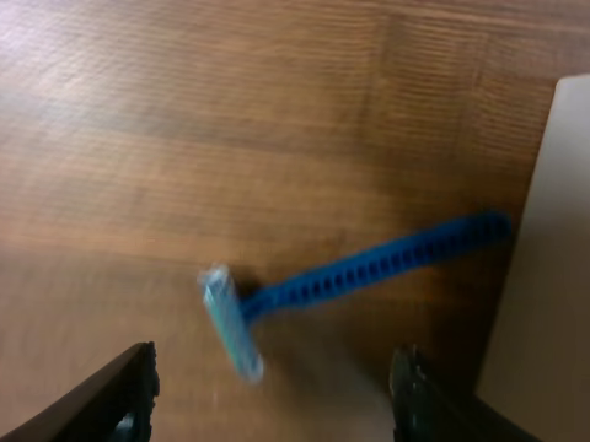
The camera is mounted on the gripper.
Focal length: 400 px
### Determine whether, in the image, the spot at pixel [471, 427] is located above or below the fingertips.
In the image, the spot at pixel [471, 427] is below the fingertips.

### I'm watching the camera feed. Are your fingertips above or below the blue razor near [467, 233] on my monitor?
The fingertips appear below the blue razor near [467, 233] in the shot.

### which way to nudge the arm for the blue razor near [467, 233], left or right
Should be right.

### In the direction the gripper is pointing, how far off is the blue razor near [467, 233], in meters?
0.066 m.

